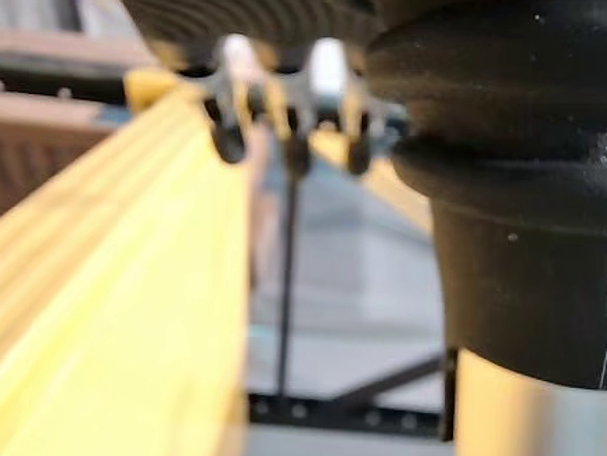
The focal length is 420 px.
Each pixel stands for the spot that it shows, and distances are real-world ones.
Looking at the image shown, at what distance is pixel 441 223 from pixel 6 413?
0.358 ft

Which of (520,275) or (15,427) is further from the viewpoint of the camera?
(15,427)

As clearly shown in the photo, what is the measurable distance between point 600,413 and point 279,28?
0.321 ft

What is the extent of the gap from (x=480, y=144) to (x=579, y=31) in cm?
1.8

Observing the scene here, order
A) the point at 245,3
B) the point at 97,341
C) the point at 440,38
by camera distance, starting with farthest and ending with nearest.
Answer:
1. the point at 97,341
2. the point at 245,3
3. the point at 440,38

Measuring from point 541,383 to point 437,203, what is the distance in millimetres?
37

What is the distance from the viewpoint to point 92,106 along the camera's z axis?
1.160 ft

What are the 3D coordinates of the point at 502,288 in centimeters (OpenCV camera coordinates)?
(3.4, 1.0, 7.0)

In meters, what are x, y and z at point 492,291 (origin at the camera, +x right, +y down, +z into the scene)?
(0.033, 0.011, 0.072)

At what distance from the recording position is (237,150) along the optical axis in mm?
144

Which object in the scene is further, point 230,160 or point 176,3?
point 230,160

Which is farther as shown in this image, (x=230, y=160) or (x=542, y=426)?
(x=230, y=160)

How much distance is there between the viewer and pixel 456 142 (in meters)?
0.07

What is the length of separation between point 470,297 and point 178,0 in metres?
0.08

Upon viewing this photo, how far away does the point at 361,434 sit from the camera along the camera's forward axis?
22.51 inches

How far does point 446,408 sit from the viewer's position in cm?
9.7

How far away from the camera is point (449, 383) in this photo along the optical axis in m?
0.09

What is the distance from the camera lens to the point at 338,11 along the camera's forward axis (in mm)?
85

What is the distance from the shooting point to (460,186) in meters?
0.07

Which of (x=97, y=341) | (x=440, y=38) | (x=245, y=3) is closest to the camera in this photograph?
(x=440, y=38)

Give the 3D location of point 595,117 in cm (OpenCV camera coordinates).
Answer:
(3.8, -1.4, 5.6)

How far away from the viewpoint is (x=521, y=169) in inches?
2.43
